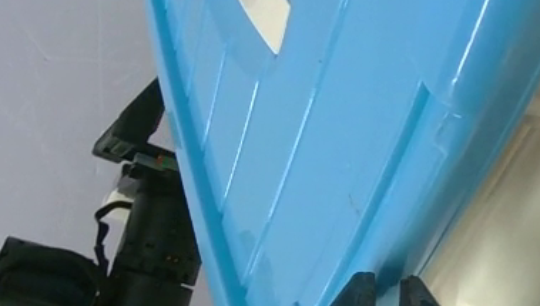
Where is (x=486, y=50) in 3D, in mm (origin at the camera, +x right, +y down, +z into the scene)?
(44, -21, 121)

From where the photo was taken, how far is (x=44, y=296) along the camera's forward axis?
39.8 centimetres

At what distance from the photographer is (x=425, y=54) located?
136 mm

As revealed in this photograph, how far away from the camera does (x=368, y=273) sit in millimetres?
139

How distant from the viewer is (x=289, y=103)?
0.713 ft

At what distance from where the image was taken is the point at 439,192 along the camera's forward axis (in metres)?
0.14

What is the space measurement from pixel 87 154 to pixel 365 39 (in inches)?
18.67

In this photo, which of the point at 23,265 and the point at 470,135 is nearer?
the point at 470,135

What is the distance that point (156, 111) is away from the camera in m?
0.41

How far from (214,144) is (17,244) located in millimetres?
169

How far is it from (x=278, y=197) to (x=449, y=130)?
0.350 ft

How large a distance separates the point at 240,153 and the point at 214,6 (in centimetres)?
7.5

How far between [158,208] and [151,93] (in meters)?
0.07

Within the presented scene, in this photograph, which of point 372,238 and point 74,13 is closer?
point 372,238

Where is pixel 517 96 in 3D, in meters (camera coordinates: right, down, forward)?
(0.053, -0.013, 0.126)

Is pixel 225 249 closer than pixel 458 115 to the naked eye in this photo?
No

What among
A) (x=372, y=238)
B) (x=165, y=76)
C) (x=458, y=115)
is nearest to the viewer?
(x=458, y=115)

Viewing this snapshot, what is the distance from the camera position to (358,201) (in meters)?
0.17

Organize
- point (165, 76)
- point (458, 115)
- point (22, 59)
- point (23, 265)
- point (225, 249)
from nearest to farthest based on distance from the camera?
point (458, 115), point (225, 249), point (165, 76), point (23, 265), point (22, 59)

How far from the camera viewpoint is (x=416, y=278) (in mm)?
131

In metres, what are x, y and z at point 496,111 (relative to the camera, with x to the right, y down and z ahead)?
(0.048, -0.009, 0.127)

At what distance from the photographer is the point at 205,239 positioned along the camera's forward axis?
0.29 meters

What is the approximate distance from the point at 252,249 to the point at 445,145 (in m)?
0.14
